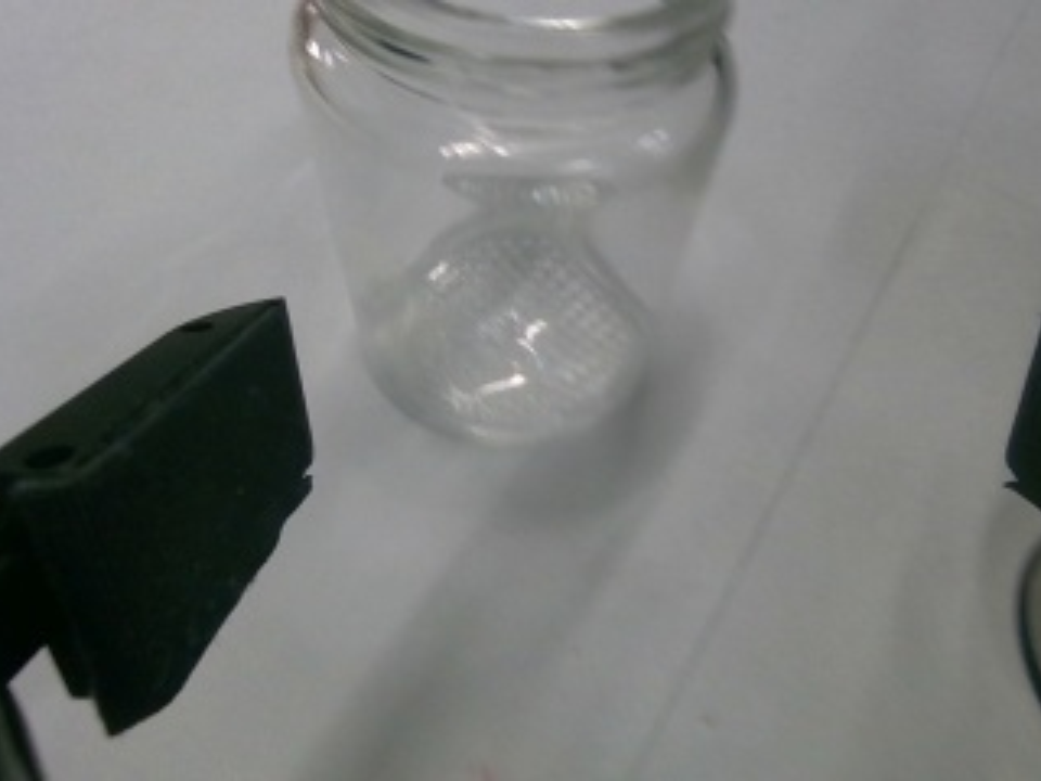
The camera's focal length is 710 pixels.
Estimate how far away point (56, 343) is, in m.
0.17
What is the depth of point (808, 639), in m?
0.15
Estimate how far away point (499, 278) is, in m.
0.20
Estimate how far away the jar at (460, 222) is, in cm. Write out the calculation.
Actual size ≈ 10.6 cm
Edges: (333, 222), (691, 222)
Size in the image = 691 - 333 = 358 px
Depth = focal length · actual size / size in the image = 710 · 10.6 / 358 = 21.0 cm
